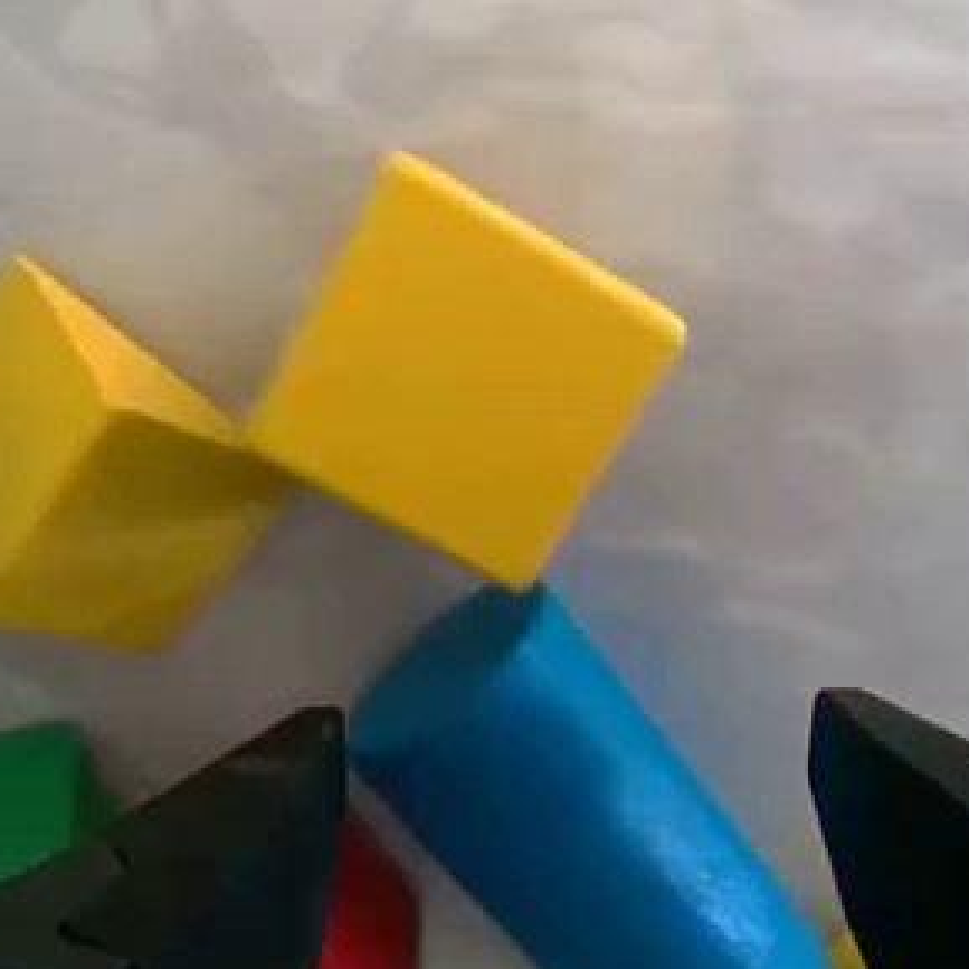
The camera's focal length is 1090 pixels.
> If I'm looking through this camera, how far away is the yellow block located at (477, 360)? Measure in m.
0.091
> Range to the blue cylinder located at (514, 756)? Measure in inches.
4.4
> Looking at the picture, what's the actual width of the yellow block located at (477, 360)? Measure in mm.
28
